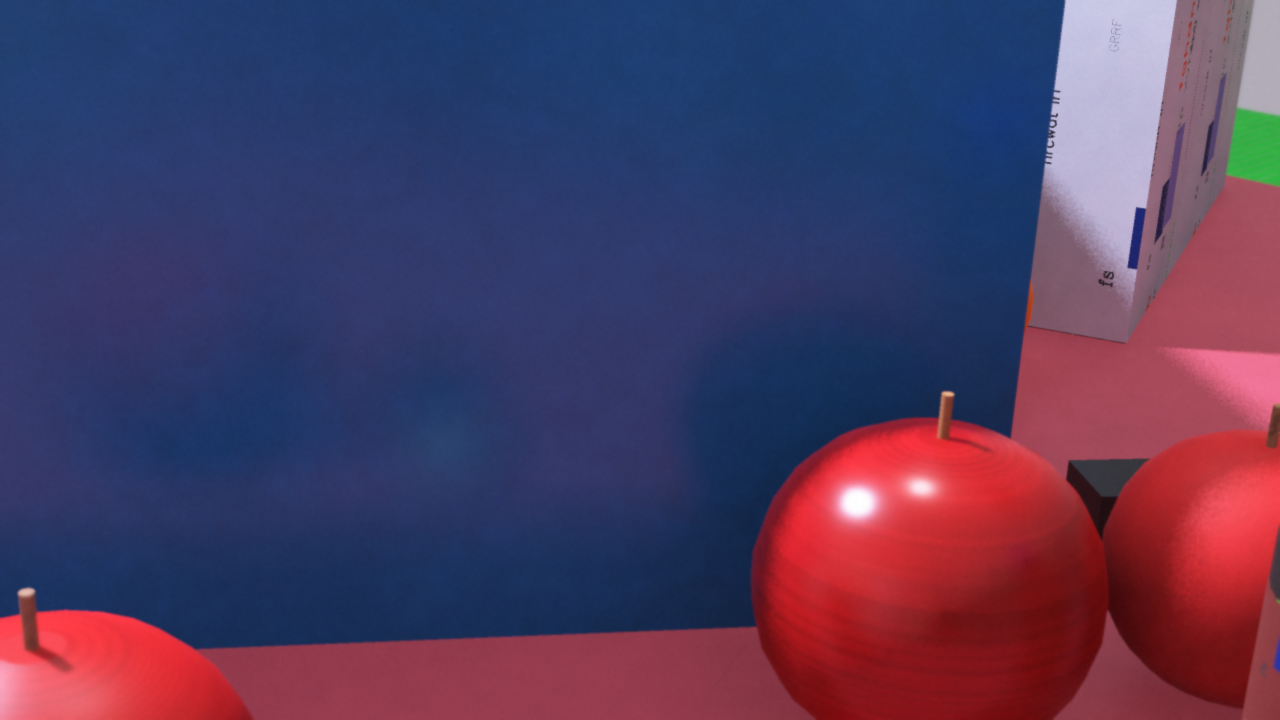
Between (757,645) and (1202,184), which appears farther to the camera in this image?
(1202,184)

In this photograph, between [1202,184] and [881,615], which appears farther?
[1202,184]

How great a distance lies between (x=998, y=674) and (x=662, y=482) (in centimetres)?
10.3

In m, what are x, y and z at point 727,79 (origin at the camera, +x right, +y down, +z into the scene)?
(0.020, -0.063, 0.389)

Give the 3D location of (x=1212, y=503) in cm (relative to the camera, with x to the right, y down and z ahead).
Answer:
(12.9, 3.2, 38.9)

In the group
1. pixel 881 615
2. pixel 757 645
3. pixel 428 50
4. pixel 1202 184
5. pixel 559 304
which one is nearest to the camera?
pixel 881 615

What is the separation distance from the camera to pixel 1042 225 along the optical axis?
0.66m

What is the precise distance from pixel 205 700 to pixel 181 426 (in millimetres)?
123

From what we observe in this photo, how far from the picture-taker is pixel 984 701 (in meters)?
0.35

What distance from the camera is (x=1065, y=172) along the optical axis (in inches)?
25.40

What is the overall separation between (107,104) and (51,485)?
91 millimetres

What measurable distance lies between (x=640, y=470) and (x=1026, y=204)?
112 mm

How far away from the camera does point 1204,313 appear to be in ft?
2.28

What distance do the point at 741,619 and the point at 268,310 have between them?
0.467ft

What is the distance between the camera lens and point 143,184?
1.240ft

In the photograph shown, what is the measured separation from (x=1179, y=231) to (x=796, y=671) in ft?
1.46

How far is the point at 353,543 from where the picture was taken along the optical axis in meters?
0.42

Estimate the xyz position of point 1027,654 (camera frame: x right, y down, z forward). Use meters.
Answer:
(0.079, 0.060, 0.352)

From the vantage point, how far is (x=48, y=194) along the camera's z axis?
37.6cm

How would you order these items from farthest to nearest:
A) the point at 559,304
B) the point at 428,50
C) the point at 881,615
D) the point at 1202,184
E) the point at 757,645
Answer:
the point at 1202,184 > the point at 757,645 > the point at 559,304 > the point at 428,50 > the point at 881,615

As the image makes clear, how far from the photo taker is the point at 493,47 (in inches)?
14.92

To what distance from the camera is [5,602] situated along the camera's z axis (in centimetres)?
40.8

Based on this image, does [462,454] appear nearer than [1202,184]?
Yes
